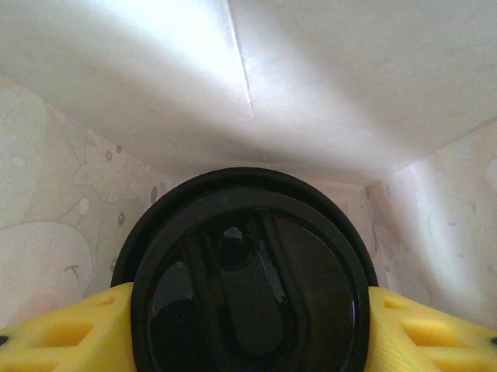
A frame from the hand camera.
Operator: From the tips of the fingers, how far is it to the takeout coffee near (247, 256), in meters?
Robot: 0.017 m
